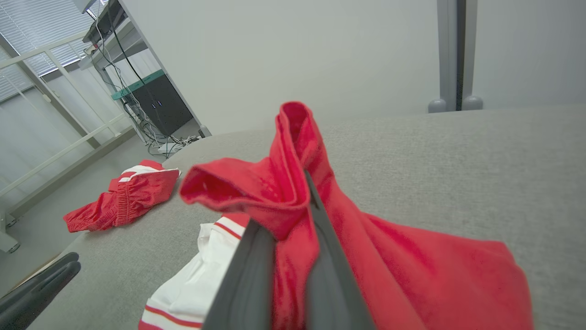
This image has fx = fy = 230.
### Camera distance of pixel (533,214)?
5.9 inches

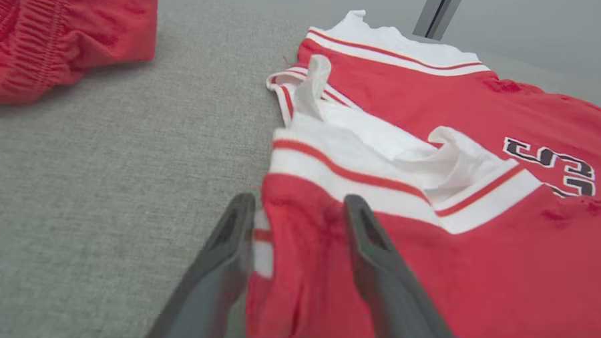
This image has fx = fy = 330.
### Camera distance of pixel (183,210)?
5.5 inches

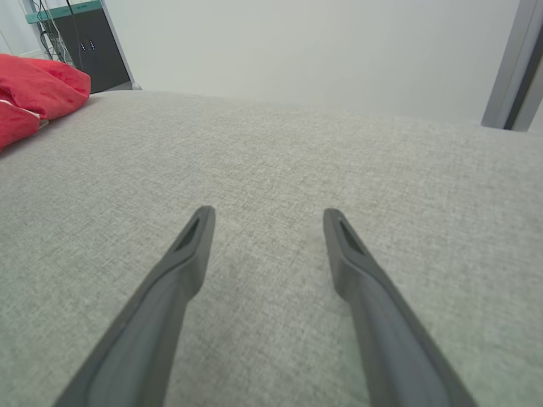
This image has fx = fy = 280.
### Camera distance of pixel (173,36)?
27.9 inches

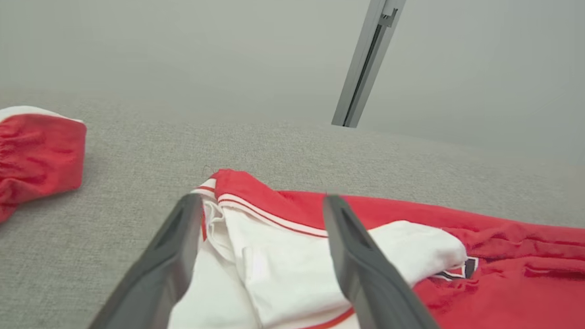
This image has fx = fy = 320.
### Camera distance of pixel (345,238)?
3.4 inches

